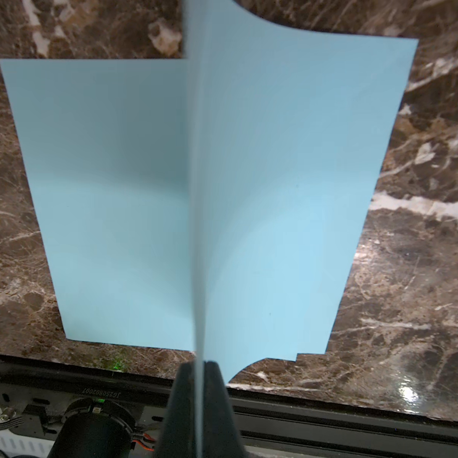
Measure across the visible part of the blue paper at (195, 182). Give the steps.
True span ≈ 21.4 cm
Endpoints: (20, 144), (364, 219)
Apparent span = √((364 − 20)² + (219 − 144)²) = 352 px
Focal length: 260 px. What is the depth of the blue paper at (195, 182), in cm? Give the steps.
Distance from the camera = focal length × true span / apparent span = 260 × 21.4 / 352 = 15.8 cm
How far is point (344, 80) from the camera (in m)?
0.13
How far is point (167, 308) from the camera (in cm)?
19.2
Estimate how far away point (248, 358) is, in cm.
20.0
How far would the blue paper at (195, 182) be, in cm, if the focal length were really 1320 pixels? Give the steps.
Distance from the camera = focal length × true span / apparent span = 1320 × 21.4 / 352 = 80.2 cm
